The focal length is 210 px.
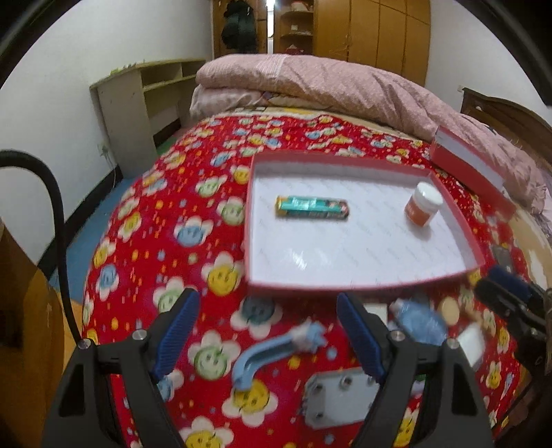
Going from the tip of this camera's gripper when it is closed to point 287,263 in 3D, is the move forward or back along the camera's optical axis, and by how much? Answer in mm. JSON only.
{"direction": "forward", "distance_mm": 59}

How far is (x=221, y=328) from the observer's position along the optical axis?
0.509ft

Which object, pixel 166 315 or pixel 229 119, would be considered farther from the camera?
pixel 229 119

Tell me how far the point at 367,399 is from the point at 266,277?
13.8cm

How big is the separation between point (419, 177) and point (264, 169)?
23.7 cm

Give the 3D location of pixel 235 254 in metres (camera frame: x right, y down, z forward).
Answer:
(-0.030, 0.018, 0.197)

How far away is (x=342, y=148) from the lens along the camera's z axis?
334 millimetres

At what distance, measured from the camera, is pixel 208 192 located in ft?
0.802

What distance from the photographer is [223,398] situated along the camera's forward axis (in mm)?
122

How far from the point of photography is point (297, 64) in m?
0.595

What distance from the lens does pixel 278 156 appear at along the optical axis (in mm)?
250

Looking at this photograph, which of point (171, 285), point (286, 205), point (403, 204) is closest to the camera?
point (171, 285)

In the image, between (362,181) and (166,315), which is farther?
(362,181)

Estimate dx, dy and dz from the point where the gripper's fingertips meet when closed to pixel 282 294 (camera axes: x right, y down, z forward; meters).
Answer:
(0.012, 0.011, 0.028)

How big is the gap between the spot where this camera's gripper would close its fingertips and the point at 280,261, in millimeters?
62

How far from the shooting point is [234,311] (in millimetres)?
164

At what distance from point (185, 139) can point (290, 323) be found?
1.398ft

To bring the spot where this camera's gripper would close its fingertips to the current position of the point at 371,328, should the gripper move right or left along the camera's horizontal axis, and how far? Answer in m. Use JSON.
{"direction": "right", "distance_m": 0.045}

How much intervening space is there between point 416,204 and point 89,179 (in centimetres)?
149.7

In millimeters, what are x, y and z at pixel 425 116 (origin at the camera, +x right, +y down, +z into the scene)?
(582, -437, 517)

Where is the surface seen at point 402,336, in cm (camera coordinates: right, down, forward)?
(5.6, 4.2, 6.7)

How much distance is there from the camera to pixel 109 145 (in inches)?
40.57

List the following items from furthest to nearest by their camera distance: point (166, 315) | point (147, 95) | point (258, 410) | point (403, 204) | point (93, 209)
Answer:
point (147, 95) → point (93, 209) → point (403, 204) → point (258, 410) → point (166, 315)

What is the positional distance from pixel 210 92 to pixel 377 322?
833mm

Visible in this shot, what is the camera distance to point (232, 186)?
25.1cm

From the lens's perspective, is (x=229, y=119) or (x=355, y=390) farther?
(x=229, y=119)

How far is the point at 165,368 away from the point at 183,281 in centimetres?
11.9
